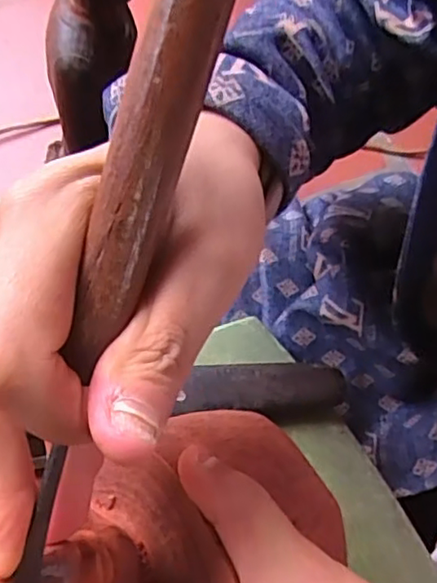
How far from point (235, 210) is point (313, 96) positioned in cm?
13.0

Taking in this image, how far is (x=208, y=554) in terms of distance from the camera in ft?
0.657

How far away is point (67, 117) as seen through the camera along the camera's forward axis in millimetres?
462

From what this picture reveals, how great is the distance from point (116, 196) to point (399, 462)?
0.298m

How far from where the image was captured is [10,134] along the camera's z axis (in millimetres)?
774

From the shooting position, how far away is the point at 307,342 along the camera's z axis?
39.5 centimetres

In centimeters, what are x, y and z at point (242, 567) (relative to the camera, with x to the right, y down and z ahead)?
(0.7, 8.8, 19.3)

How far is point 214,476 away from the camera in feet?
0.669

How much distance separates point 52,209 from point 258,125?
8.1 centimetres

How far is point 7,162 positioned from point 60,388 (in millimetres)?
697

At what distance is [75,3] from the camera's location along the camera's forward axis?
44.2cm

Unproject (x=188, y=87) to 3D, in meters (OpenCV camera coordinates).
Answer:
(-0.007, -0.042, 0.133)

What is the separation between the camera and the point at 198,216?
0.500 feet

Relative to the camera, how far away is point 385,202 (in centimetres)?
44.1

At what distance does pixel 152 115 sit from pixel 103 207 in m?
0.022

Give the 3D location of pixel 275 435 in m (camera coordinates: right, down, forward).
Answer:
(0.023, 0.061, 0.261)

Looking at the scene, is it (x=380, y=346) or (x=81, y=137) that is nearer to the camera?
(x=380, y=346)

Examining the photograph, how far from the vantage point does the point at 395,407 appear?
39.7 cm

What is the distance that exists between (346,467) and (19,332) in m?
0.258
